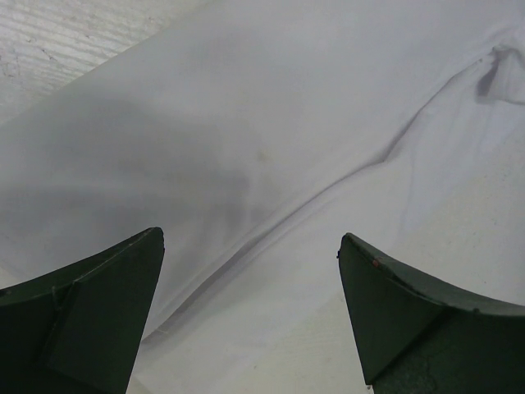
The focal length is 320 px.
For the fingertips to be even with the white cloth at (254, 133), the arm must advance 0.078 m.
